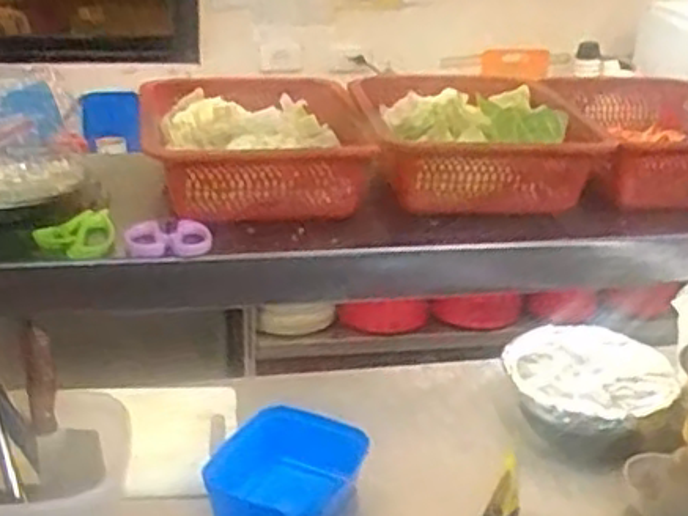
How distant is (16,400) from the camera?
3.435 feet

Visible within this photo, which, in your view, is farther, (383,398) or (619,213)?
(383,398)

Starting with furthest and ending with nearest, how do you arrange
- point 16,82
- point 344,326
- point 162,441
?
point 344,326
point 162,441
point 16,82

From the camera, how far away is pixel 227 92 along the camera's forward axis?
1.026m

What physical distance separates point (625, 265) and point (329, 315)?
143.2 centimetres

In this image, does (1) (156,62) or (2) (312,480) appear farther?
(1) (156,62)

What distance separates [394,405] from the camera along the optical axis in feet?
4.470

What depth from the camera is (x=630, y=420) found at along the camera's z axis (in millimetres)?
1268

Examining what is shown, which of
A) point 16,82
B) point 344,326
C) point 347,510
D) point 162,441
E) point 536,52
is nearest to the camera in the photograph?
point 16,82

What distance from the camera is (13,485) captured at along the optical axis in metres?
1.058

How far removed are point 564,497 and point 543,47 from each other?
66.53 inches

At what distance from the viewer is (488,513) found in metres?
1.126

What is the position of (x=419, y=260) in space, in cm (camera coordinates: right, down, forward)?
(6.7, 0.2, 80.5)

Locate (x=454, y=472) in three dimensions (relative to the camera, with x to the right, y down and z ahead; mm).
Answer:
(150, 292, 1225)

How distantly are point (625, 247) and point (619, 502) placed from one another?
0.510 meters

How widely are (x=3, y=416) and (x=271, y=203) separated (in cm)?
46.4

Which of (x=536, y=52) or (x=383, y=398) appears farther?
(x=536, y=52)

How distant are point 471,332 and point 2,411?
4.897 feet

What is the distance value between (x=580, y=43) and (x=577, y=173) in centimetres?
185.0

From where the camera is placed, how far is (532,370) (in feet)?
4.470

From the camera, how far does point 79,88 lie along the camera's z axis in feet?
8.092

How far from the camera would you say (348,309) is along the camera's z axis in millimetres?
2223

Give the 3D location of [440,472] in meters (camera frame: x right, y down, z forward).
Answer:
(0.131, 0.293, 1.228)
